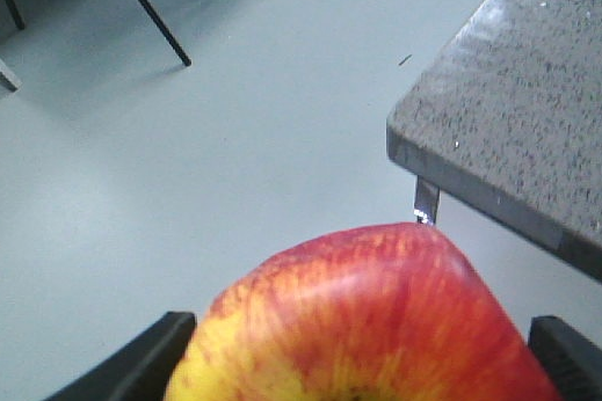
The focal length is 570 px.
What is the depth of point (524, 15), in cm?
38.1
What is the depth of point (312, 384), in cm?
8.7
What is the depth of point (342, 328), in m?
0.088
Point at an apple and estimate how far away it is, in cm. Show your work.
Pixel: (368, 381)
Endpoints: (178, 365), (538, 365)
Size in pixels = 538 - 178 = 360 px
Actual size: about 5.9 cm
Distance = focal length * actual size / size in pixels = 570 * 5.9 / 360 = 9.3 cm
